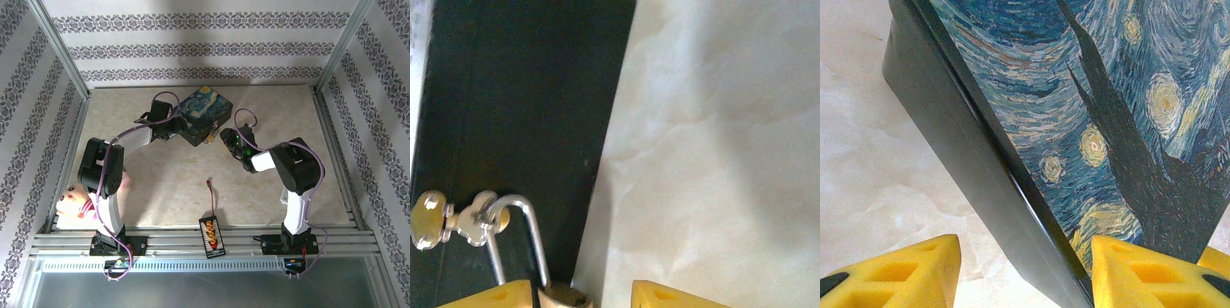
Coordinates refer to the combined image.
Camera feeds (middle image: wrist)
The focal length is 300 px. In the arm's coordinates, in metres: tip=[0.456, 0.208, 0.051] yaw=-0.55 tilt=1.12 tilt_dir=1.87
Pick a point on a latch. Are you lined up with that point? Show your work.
Latch: at (475, 222)
Spot straight below the gripper: (666, 283)
Error right in the image ≈ -0.043 m
Error up in the image ≈ 0.025 m
Image right, in the arm's axes = (cos(yaw), sin(yaw)) = (cos(-0.55), sin(-0.55)) = (0.853, -0.523)
Image up, in the arm's axes = (-sin(yaw), cos(yaw)) = (0.523, 0.853)
Move = error right × image right + error up × image up = -0.043 × (0.853, -0.523) + 0.025 × (0.523, 0.853) = (-0.024, 0.044) m
Goal = tip + move = (0.456, 0.208) + (-0.024, 0.044) = (0.432, 0.252) m
Distance to move = √((-0.024)² + 0.044²) = 0.050 m
Lined up (within 0.02 m)? 0.050 ≥ 0.02, so no
